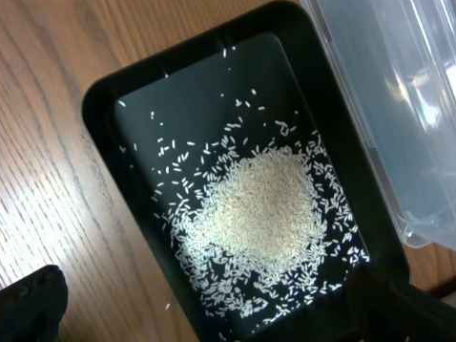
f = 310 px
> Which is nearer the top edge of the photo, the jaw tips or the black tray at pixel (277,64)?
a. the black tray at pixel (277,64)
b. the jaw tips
a. the black tray at pixel (277,64)
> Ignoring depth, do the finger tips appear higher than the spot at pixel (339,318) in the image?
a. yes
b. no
a. yes
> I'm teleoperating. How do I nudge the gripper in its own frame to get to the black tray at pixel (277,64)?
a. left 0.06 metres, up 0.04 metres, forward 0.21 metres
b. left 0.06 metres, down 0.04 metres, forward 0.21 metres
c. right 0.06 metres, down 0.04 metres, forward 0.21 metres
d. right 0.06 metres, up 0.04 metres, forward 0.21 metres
d. right 0.06 metres, up 0.04 metres, forward 0.21 metres
